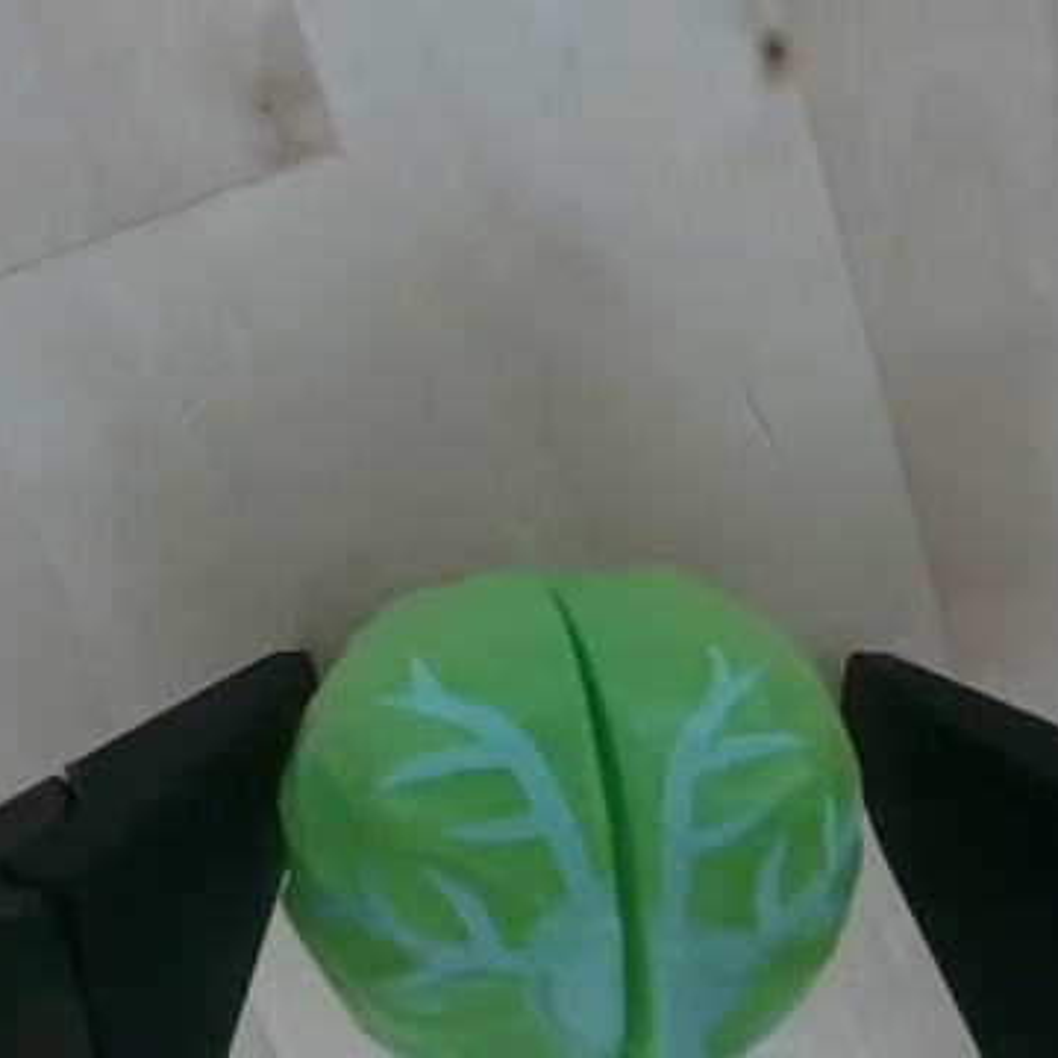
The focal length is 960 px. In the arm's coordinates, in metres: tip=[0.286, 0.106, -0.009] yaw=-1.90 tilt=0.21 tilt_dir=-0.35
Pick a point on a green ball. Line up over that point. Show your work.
Green ball: pixel (568, 806)
Spot straight below the gripper: (583, 704)
Offset right in the picture ≈ -0.004 m
Offset up in the picture ≈ 0.004 m
Picture right, in the arm's axes = (cos(yaw), sin(yaw)) = (cos(-1.90), sin(-1.90)) = (-0.323, -0.946)
Picture up, in the arm's axes = (-sin(yaw), cos(yaw)) = (0.946, -0.323)
Move = offset right × picture right + offset up × picture up = -0.004 × (-0.323, -0.946) + 0.004 × (0.946, -0.323) = (0.005, 0.002) m
Target = tip + move = (0.286, 0.106) + (0.005, 0.002) = (0.291, 0.108) m
Length of the move = √(0.005² + 0.002²) = 0.005 m
Already lined up (within 0.02 m)? 0.005 < 0.02, so yes
